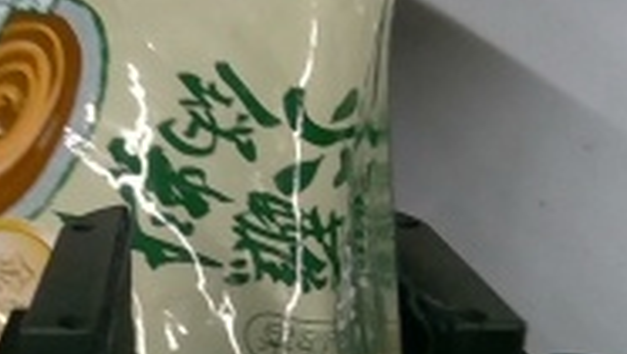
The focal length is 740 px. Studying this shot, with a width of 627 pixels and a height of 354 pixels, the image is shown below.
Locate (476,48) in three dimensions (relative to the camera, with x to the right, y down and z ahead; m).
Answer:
(0.030, -0.025, 0.151)

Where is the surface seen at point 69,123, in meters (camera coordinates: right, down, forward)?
(-0.047, -0.010, 0.135)

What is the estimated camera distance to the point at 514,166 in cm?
13.7

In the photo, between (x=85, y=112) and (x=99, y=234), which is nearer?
(x=99, y=234)

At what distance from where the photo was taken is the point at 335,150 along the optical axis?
14.0 cm

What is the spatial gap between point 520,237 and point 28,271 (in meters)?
0.083

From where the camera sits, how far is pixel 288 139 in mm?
142

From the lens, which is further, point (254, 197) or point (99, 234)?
point (254, 197)

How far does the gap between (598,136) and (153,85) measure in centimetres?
8.0

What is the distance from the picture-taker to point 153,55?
5.79 inches

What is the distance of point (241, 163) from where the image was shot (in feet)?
0.446

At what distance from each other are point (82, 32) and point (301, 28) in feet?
0.151

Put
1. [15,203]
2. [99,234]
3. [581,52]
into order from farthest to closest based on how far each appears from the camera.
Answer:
[581,52], [15,203], [99,234]

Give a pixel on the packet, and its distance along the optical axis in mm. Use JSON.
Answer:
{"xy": [18, 112], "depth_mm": 138}

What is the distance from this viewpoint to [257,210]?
13.1 cm

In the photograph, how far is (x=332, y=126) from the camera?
0.142 metres

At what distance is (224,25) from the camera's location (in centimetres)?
15.7

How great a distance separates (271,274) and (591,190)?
55 millimetres
